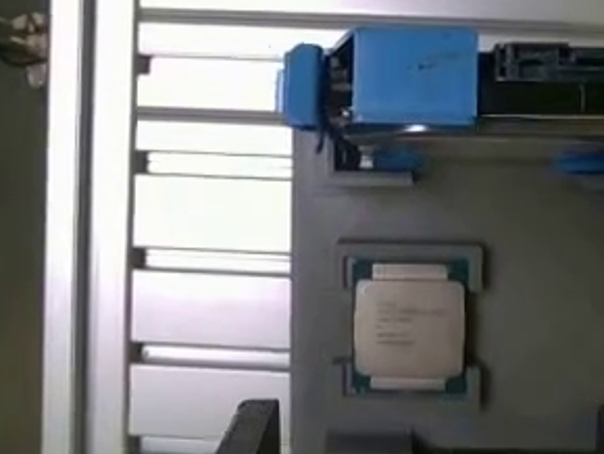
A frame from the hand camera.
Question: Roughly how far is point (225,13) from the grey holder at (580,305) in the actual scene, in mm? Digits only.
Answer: 184

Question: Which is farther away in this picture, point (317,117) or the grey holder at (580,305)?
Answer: grey holder at (580,305)

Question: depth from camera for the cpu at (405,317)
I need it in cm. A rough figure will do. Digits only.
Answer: 31

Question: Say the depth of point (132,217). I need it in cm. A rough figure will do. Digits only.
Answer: 35

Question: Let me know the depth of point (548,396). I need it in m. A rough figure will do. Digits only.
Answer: 0.32

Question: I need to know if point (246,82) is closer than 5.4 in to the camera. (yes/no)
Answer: No.

